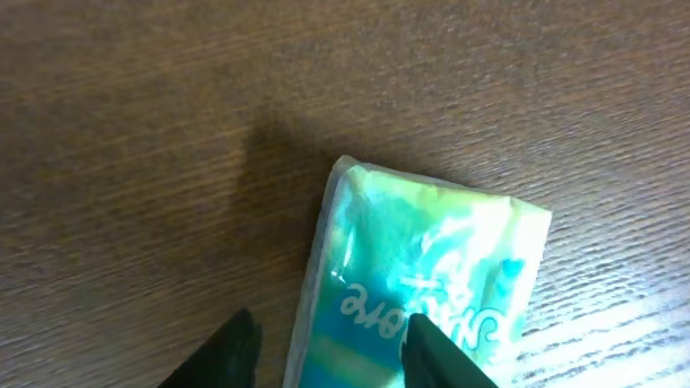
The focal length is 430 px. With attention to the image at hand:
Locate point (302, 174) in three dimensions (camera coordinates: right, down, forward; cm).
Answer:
(-1.2, -0.6, 11.9)

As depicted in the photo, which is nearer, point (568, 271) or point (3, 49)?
point (3, 49)

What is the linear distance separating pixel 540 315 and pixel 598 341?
2.2 cm

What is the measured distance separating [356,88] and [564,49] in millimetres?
67

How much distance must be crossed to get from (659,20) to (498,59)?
57mm

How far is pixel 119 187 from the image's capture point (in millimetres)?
111

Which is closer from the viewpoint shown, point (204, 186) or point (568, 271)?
point (204, 186)

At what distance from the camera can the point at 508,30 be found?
0.13 meters

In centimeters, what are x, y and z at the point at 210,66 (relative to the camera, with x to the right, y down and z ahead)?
(-3.7, -3.5, 11.3)

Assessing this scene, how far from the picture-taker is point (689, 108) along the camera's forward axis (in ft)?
0.46

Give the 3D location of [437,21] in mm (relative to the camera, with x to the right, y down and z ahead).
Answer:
(27, -51, 124)

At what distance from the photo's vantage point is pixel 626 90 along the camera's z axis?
13.6 cm

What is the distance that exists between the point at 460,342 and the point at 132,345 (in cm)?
8.5

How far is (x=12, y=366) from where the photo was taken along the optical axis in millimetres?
108

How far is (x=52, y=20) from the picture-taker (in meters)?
0.11

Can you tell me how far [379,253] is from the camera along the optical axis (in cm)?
10.0

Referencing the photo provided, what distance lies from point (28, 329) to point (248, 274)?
0.06 meters

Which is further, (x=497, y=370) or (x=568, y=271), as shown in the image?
(x=568, y=271)

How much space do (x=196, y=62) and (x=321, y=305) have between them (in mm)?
72

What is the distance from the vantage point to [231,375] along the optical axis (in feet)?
0.24

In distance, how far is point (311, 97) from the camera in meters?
0.12
